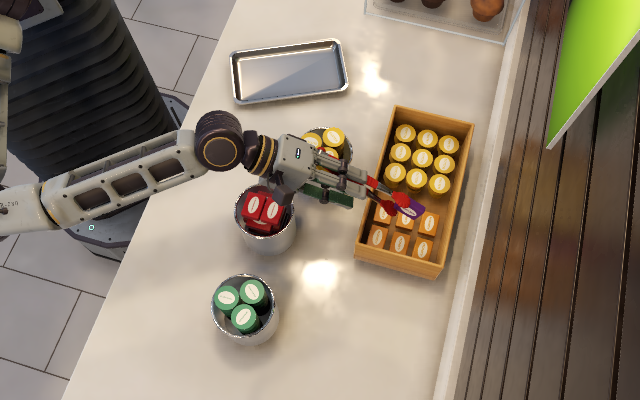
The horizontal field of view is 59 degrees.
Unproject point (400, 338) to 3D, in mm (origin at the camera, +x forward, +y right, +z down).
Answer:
(1015, 146, 251)

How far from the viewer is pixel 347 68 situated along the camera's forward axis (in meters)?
1.236

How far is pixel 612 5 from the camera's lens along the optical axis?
0.485 m

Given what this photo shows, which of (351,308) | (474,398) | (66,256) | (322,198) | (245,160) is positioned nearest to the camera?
(474,398)

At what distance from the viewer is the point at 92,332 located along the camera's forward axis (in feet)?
3.365

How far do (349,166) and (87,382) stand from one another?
1.972ft

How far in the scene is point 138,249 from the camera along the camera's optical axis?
1084 millimetres

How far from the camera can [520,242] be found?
67.2 cm

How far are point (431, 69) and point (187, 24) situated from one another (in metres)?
1.516

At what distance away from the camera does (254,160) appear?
0.843 metres

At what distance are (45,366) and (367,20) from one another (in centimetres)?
154.3

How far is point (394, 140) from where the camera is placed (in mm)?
1135

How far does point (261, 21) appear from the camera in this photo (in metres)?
1.287

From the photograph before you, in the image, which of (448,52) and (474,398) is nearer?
(474,398)

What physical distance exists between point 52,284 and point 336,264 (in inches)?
53.65

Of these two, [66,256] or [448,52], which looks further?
[66,256]

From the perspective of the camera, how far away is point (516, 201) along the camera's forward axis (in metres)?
0.761

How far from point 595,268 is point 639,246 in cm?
6.6

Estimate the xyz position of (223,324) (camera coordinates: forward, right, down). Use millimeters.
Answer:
(1001, -173, 223)

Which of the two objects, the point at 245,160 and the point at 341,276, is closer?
the point at 245,160

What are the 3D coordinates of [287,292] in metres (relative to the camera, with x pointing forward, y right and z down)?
(1.049, -0.061, 0.173)

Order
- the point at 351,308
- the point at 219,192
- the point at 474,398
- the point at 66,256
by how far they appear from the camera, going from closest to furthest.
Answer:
the point at 474,398 < the point at 351,308 < the point at 219,192 < the point at 66,256

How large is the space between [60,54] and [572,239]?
106.5cm
